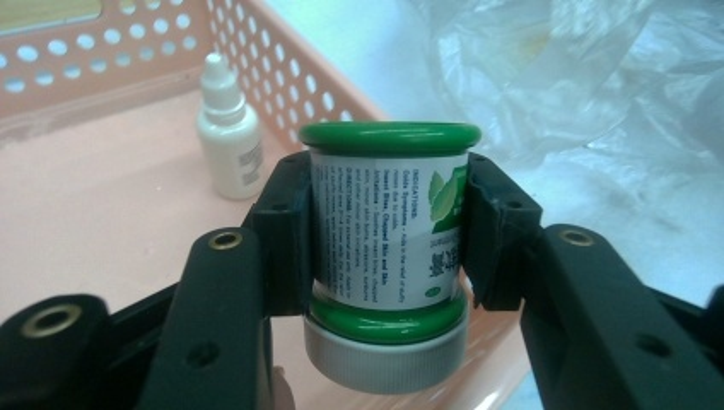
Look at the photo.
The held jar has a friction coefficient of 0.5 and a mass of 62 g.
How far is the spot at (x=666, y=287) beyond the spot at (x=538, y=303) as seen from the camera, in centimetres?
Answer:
About 14.7 centimetres.
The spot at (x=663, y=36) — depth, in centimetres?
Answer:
About 38.9 centimetres.
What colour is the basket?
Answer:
Pink or peach
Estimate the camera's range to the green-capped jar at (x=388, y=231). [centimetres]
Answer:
About 8.4 centimetres.
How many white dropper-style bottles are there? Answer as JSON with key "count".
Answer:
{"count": 1}
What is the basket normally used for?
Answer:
Holding or storing items
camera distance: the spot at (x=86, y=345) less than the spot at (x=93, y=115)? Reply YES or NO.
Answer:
YES.
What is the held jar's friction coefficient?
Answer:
The held jar's friction coefficient is 0.5.
